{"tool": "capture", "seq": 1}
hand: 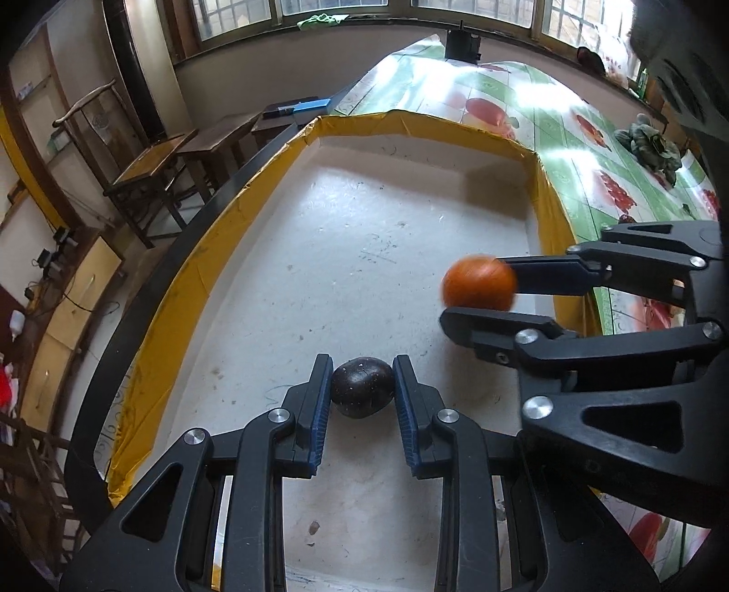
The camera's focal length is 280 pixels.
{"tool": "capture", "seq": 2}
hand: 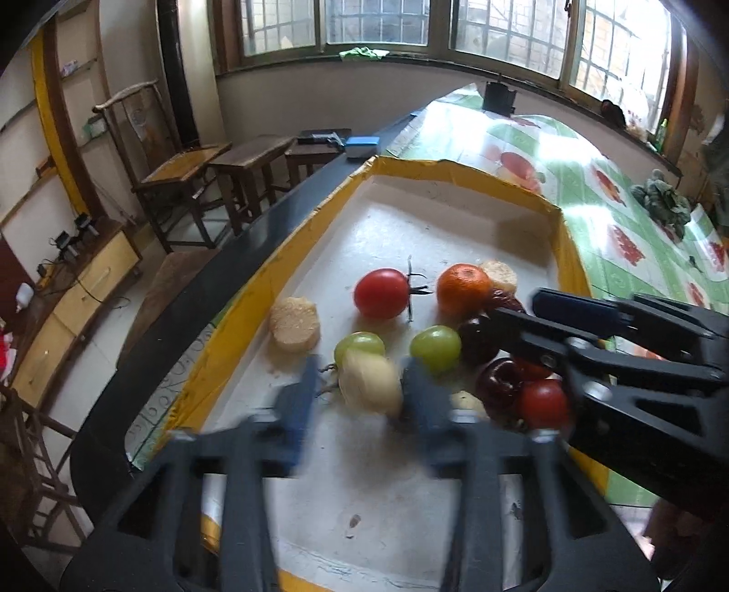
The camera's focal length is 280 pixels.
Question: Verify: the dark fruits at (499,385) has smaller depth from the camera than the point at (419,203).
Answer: Yes.

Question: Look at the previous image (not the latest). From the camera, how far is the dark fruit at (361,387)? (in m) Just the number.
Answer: 0.104

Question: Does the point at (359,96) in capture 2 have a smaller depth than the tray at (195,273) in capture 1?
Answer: No.

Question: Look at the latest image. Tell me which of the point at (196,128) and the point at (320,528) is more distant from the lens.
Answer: point at (196,128)

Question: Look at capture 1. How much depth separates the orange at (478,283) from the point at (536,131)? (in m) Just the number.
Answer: 0.146

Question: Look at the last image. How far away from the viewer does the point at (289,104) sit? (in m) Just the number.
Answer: 1.275

